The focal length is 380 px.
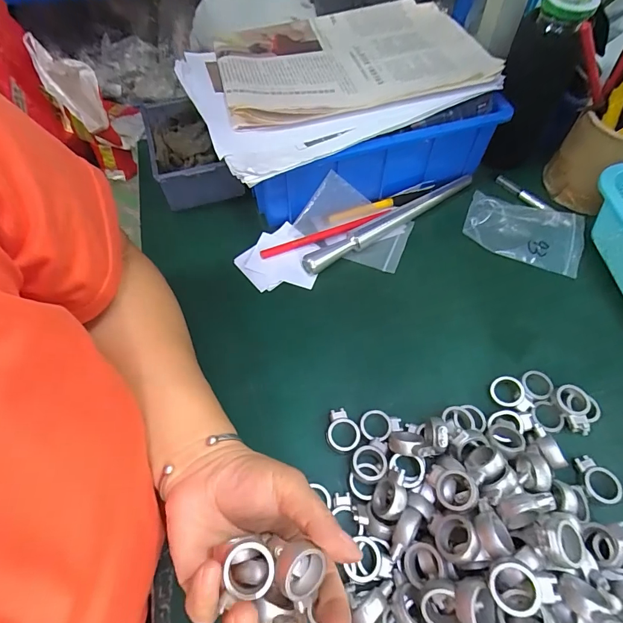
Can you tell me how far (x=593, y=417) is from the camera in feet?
1.006

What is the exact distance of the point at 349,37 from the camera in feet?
1.478

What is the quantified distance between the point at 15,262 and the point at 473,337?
1.136 feet

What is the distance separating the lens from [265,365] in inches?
13.29

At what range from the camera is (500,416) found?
1.002 ft

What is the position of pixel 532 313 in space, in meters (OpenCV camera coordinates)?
(0.213, 0.002, 0.369)

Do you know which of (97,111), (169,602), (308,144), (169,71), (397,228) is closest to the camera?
(169,602)

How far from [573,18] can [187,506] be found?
50.3 cm

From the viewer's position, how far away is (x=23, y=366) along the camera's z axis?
15.2cm

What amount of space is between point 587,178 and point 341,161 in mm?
267

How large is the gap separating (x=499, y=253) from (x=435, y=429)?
0.222 m

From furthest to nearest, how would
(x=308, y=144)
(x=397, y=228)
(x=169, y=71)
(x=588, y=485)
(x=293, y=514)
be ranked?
(x=169, y=71)
(x=397, y=228)
(x=308, y=144)
(x=588, y=485)
(x=293, y=514)

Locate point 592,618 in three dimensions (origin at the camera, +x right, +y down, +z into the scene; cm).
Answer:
(15.1, 16.5, 20.6)

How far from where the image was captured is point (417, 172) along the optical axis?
1.417ft

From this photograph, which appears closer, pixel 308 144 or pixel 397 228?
pixel 308 144

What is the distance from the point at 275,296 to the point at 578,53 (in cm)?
37.0

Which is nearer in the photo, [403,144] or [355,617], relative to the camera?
[355,617]

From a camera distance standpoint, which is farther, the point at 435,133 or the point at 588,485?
the point at 435,133

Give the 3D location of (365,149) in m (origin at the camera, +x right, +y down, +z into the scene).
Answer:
(0.053, -0.161, 0.379)

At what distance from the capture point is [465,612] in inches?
8.38

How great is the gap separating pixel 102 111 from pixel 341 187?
166.9 cm

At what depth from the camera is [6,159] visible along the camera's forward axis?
0.522ft

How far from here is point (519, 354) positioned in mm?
346
